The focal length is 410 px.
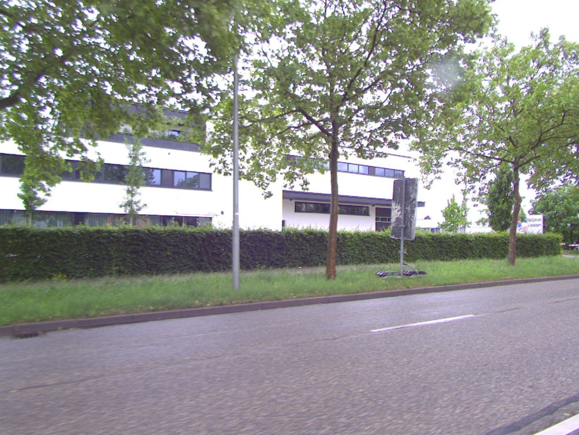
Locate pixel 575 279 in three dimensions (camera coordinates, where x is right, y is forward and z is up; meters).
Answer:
(10.87, 16.42, -2.27)

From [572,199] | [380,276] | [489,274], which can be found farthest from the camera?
[572,199]

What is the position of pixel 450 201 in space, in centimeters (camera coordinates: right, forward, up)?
(1943, 5125, 180)

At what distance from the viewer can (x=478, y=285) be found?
14099mm

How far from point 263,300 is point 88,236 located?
23.3 ft

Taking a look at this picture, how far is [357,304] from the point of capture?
30.9ft

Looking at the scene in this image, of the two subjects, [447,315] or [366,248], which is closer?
[447,315]

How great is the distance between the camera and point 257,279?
36.0 feet

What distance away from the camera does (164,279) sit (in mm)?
11020

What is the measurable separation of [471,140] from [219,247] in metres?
13.5

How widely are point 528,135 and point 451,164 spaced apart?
578 centimetres

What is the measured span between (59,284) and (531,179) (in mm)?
28152

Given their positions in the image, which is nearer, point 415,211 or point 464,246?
point 415,211

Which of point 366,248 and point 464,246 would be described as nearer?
point 366,248

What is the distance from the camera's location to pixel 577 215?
127ft

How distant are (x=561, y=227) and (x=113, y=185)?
39680 millimetres

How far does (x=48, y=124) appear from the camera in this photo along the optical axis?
13.3 m

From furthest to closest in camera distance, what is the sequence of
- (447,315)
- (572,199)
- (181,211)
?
1. (572,199)
2. (181,211)
3. (447,315)

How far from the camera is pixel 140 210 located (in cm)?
2864

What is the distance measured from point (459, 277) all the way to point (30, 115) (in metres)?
15.3

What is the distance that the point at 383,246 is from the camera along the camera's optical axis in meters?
21.4

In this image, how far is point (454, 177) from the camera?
79.9 feet

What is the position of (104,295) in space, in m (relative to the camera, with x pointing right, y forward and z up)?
(-3.94, 8.44, -1.60)
